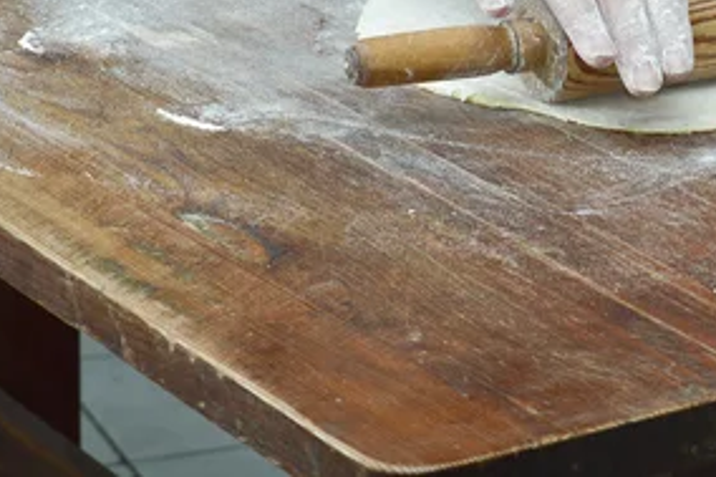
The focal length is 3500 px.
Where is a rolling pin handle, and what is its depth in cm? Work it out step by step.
Position in the image: (439, 54)
Opposite edges: (344, 66), (528, 44)
Apparent size = √((528 - 344)² + (66 - 44)²) = 185 px
True size ≈ 9.0 cm
Distance = focal length × true size / apparent size = 3500 × 9.0 / 185 = 170.3 cm
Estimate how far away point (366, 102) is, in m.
1.747
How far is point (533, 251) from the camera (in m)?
1.601
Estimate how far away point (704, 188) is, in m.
1.674
